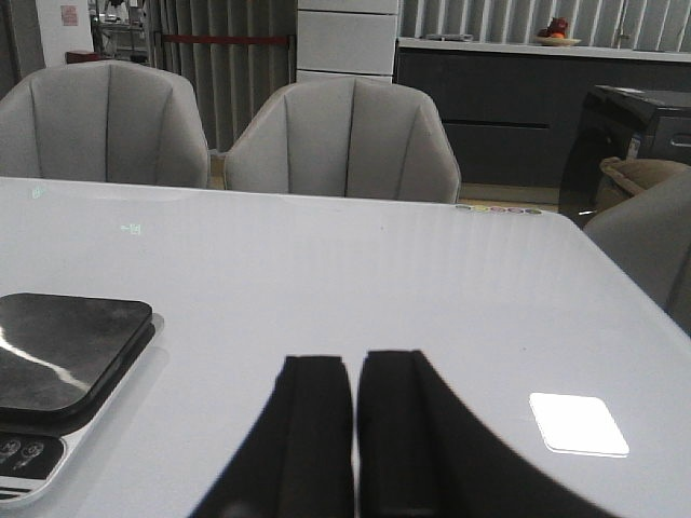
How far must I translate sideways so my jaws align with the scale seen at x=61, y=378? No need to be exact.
Around 19 cm left.
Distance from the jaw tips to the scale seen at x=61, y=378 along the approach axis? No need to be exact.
21 cm in the pointing direction.
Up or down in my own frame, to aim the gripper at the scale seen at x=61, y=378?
The gripper should go down.
